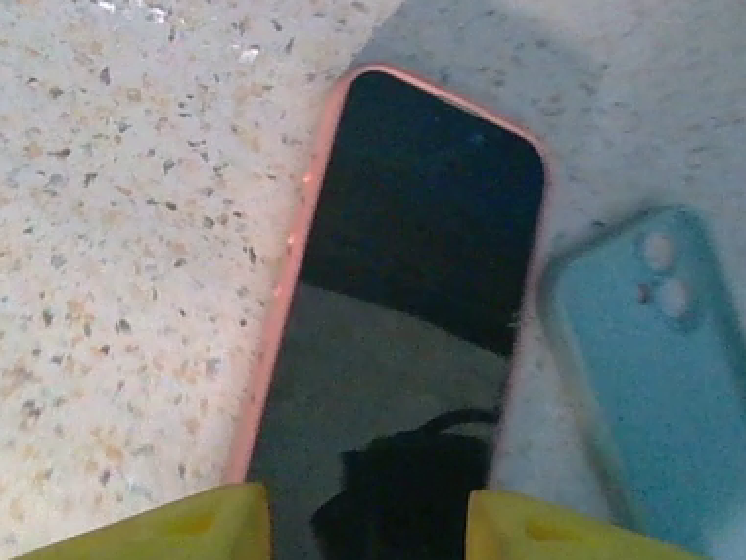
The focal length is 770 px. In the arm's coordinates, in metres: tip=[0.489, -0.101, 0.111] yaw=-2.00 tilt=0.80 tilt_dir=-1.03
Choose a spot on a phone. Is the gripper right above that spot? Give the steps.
Phone: at (371, 418)
Where the gripper would land: (158, 452)
Gap right in the image ≈ 0.052 m
Gap up in the image ≈ 0.007 m
Image right, in the arm's axes = (cos(yaw), sin(yaw)) = (cos(-2.00), sin(-2.00)) = (-0.416, -0.909)
Image up, in the arm's axes = (-sin(yaw), cos(yaw)) = (0.909, -0.416)
Move = gap right × image right + gap up × image up = 0.052 × (-0.416, -0.909) + 0.007 × (0.909, -0.416) = (-0.015, -0.050) m
Goal = tip + move = (0.489, -0.101) + (-0.015, -0.050) = (0.474, -0.151) m
Distance to move = √((-0.015)² + (-0.050)²) = 0.052 m
Lined up (within 0.02 m)? 0.052 ≥ 0.02, so no
